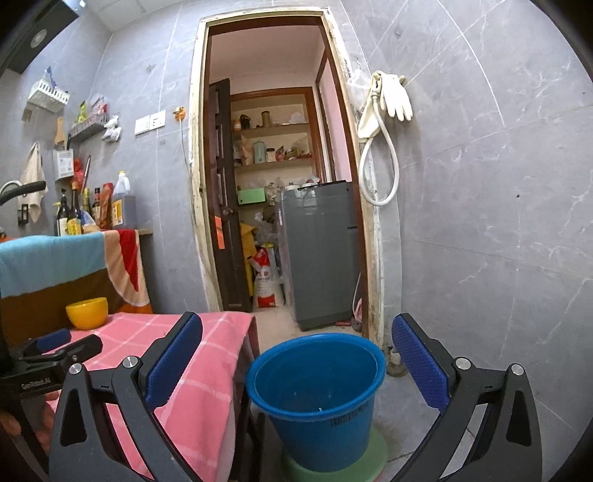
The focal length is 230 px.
At what distance from the camera does the surface at (430, 294) appear? Measure in centimeters. Reply in plain English.
=> The distance from the camera to the surface at (430, 294) comes out to 70.3 cm.
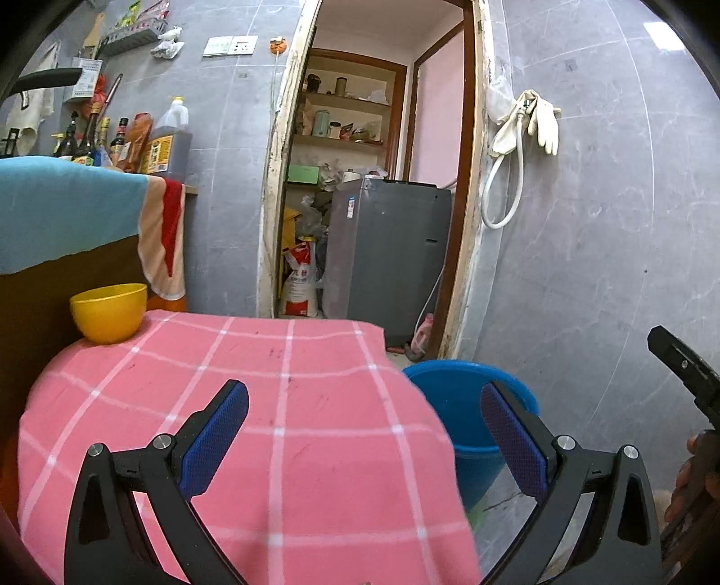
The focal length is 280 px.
At what distance from the camera does the surface at (455, 474) appear? Measure in centimeters. Reply in plain English.
=> The distance from the camera to the surface at (455, 474) comes out to 21.3 cm.
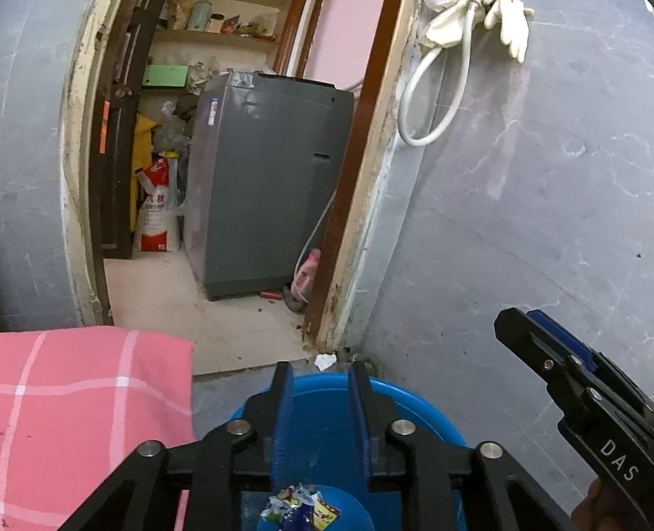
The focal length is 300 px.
At what distance from the camera does the surface at (442, 347) appear? Measure in centimeters. Reply in plain English.
=> The distance from the camera to the surface at (442, 347) comes out to 69.6 cm.
